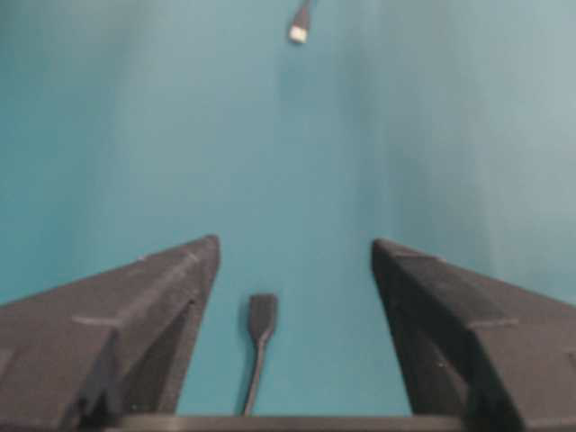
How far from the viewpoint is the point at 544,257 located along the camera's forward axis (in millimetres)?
388

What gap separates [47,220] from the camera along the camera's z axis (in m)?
0.40

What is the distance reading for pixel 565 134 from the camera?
0.44 metres

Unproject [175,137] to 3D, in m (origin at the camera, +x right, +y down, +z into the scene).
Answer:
(-0.078, -0.058, 0.438)

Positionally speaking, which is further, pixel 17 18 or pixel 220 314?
pixel 17 18

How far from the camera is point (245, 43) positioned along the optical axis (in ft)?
1.60

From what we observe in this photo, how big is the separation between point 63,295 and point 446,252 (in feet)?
1.10

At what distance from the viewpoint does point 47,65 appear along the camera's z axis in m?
0.47

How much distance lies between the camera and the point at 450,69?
0.47 m

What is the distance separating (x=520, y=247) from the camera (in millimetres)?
392

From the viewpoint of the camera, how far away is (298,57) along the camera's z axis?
48.1 cm

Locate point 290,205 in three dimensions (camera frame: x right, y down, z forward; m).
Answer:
(0.009, -0.005, 0.409)

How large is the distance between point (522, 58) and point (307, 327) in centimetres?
29.8

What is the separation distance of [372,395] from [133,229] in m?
0.19

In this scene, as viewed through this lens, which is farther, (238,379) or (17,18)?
(17,18)

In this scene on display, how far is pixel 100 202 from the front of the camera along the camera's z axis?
410mm

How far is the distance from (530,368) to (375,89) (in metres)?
0.41

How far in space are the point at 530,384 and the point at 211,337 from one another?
0.31 m

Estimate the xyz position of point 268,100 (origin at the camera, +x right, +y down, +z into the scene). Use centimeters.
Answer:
(-0.7, -9.0, 45.6)

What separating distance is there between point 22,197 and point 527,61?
0.41 meters

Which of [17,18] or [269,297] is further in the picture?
[17,18]
